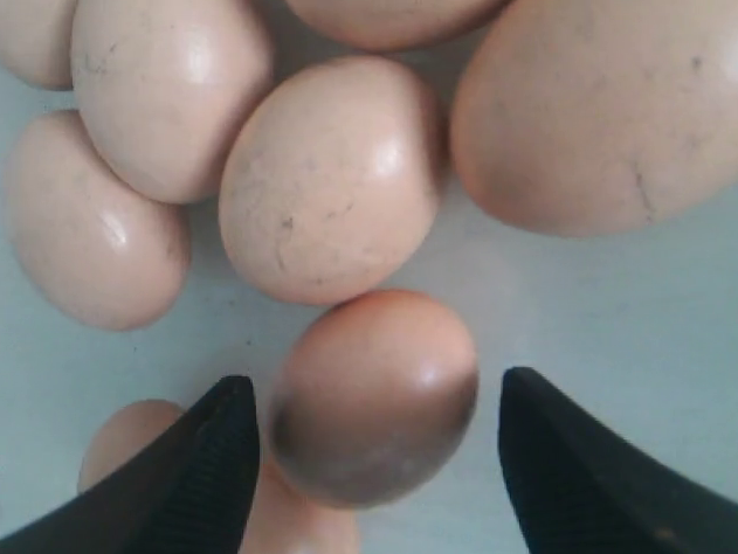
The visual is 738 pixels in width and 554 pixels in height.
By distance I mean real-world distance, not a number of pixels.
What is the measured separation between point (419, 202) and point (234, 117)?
44mm

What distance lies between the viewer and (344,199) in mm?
101

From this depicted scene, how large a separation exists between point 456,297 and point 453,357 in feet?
0.117

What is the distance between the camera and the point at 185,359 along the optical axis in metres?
0.193

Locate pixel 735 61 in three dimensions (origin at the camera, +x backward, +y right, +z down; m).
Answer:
(-0.074, 0.047, -0.028)

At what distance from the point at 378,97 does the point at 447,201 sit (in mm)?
44

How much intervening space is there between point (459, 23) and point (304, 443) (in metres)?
0.083

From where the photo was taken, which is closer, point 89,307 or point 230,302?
point 89,307

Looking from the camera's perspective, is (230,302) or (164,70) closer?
(164,70)

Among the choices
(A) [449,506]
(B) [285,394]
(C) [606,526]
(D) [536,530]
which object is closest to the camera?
(C) [606,526]

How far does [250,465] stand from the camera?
0.115 m

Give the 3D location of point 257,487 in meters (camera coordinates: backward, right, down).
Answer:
(-0.146, -0.028, 0.052)

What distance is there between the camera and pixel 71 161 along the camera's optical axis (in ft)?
0.440

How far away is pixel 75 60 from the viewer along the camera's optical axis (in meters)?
0.115

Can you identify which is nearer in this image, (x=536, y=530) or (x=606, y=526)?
(x=606, y=526)

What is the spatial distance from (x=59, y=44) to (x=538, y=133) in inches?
4.38

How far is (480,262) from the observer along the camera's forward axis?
0.461ft

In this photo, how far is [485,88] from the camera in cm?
9.1

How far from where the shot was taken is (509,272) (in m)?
0.139

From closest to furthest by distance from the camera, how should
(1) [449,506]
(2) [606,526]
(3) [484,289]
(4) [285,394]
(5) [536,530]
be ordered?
1. (2) [606,526]
2. (5) [536,530]
3. (4) [285,394]
4. (3) [484,289]
5. (1) [449,506]

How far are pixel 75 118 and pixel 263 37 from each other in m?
0.053

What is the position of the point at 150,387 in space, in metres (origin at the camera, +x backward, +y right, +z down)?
(-0.204, -0.076, 0.038)

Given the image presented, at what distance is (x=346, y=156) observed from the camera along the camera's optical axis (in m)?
0.100
